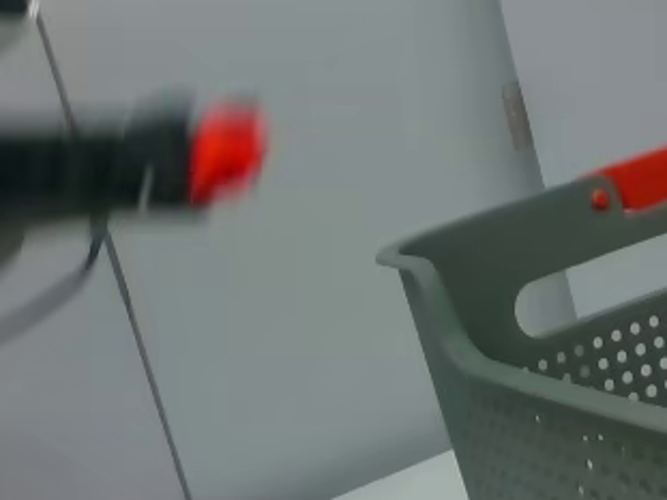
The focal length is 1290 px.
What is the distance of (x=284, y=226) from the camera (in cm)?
86.6

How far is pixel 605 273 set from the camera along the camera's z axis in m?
0.89

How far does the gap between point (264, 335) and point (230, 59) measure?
0.18 m

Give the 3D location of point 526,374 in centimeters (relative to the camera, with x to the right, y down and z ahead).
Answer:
(6.6, 4.3, 44.5)

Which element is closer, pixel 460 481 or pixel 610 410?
pixel 610 410

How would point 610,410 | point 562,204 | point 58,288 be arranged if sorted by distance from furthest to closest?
point 58,288 → point 562,204 → point 610,410

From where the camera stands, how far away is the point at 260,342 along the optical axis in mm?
868

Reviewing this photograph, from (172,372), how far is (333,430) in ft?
0.40

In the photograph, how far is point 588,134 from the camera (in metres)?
0.84

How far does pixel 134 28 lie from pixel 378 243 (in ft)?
0.72

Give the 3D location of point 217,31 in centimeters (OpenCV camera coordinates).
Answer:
(-7.5, -14.1, 83.9)

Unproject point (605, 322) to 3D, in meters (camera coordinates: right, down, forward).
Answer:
(0.126, 0.034, 0.602)

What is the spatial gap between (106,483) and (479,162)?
0.33 meters

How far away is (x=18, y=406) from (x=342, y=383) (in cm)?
21.8

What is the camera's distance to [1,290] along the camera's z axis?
80.2cm

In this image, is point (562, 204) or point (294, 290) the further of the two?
point (294, 290)

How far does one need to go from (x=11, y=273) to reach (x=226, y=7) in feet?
0.71

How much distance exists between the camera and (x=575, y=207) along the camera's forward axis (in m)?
0.60

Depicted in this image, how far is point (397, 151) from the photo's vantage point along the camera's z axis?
0.89 m

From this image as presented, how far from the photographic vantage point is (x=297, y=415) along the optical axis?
88.1 cm

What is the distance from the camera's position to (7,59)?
79.3cm

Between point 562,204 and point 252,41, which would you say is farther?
point 252,41

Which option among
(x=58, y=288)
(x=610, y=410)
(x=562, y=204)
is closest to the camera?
(x=610, y=410)
